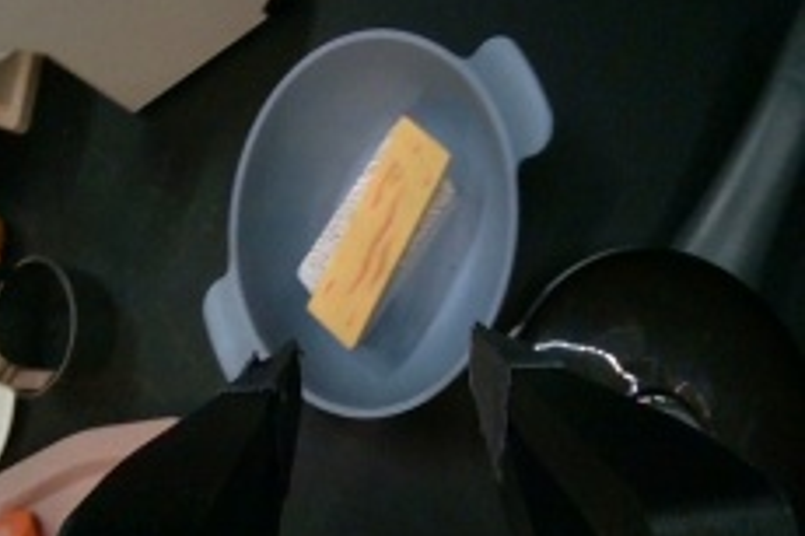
is the yellow butter block at (383, 229) thinner than 1 cm across
(yes/no) -> No
How far is the yellow butter block at (383, 229) from where the picture was taken, in cm? Just the number. -> 24
camera to the blue bowl at (288, 183) distance pls
Report lengths in cm. Just the number. -> 26
